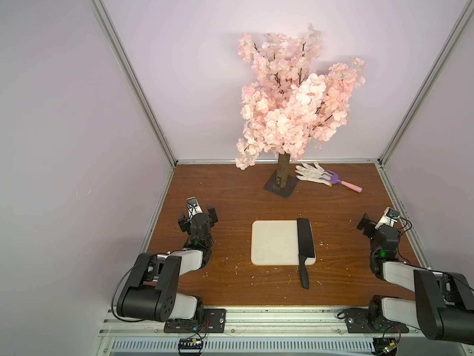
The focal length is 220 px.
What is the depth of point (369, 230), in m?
0.822
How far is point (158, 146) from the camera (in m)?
1.143
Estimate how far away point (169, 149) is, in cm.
121.4
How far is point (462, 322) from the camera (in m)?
0.411
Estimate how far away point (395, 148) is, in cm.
115.2
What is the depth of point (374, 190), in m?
1.113
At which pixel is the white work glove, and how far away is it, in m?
(304, 171), 1.187 m
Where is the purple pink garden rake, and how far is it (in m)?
(335, 179), 1.136 m
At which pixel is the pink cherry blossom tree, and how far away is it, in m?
(288, 107), 0.617 m
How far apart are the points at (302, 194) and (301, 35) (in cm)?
66.6
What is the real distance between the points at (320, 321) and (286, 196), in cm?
53.2
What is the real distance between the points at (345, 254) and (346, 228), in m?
0.114
